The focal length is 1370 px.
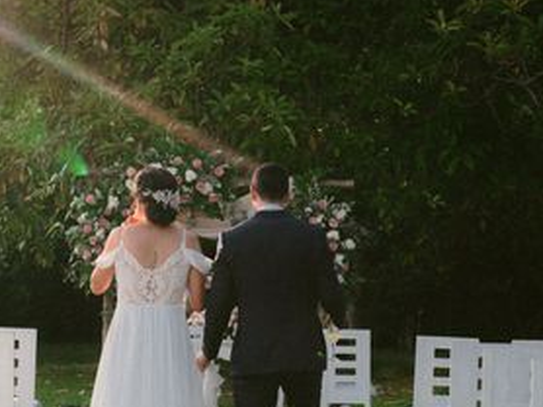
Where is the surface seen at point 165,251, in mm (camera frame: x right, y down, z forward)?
(-525, 236, 6726)

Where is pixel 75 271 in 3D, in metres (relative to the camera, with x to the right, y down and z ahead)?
(-2.00, 0.69, 13.90)

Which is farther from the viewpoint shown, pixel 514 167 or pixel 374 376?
pixel 374 376

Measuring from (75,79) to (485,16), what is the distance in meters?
3.02

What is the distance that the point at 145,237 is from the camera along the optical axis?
6724 mm

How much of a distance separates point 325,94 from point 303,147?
1.39 ft

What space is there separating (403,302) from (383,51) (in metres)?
12.5

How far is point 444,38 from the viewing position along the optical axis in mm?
9905

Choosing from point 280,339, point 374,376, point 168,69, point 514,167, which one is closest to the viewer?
point 280,339

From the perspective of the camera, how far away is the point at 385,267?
22.0 m

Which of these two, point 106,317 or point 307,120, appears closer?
point 307,120

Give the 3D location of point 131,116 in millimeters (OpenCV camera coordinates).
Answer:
(-969, -602, 9497)

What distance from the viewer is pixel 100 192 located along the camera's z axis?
39.7 feet

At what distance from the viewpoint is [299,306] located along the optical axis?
6.61m

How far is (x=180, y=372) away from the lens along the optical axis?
6620 millimetres

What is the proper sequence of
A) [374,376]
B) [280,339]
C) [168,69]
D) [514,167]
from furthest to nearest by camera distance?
1. [374,376]
2. [514,167]
3. [168,69]
4. [280,339]

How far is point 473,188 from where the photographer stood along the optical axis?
42.0ft

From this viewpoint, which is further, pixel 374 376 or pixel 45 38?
pixel 374 376

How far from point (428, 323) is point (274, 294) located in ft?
53.2

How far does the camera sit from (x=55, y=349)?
23786mm

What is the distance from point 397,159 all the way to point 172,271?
14.2 feet

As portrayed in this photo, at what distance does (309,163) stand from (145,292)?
3.93 metres

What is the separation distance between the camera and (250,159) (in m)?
10.1
